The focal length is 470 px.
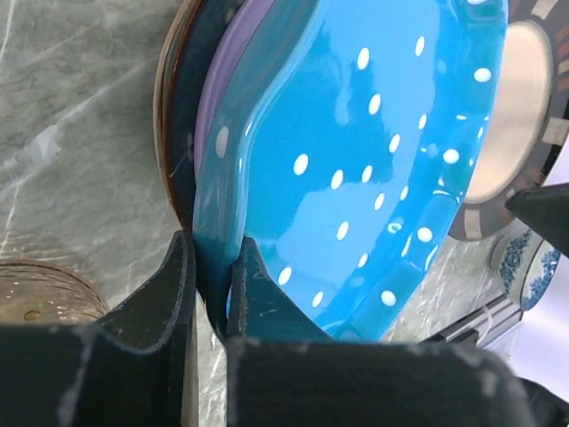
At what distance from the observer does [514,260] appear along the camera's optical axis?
25.46 inches

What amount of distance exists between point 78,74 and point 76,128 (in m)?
0.03

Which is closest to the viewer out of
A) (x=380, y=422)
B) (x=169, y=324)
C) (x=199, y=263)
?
(x=380, y=422)

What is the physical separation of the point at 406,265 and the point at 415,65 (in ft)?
0.35

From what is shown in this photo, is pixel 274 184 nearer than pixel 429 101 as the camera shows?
Yes

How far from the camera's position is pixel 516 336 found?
86.3cm

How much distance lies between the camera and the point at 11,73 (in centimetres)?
19.2

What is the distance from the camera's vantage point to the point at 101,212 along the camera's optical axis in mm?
244

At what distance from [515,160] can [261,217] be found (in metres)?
0.38

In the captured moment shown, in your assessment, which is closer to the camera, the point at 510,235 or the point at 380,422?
the point at 380,422

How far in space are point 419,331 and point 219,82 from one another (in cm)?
47.3

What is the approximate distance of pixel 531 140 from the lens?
472mm

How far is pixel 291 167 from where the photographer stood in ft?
0.57

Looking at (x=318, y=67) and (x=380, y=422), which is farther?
(x=318, y=67)

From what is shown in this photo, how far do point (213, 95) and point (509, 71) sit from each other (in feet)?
1.06

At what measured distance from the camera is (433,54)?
0.734 ft

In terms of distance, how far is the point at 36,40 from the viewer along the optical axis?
7.68 inches

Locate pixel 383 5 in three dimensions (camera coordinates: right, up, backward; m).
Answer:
(0.039, 0.082, -0.183)

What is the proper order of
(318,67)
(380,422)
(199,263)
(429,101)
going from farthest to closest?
(429,101) → (318,67) → (199,263) → (380,422)

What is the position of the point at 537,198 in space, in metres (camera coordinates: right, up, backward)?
(0.133, 0.008, -0.258)

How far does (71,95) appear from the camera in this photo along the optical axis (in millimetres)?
213

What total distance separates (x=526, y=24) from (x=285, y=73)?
0.36 meters

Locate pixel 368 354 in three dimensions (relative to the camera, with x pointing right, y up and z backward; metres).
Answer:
(0.006, -0.010, -0.034)
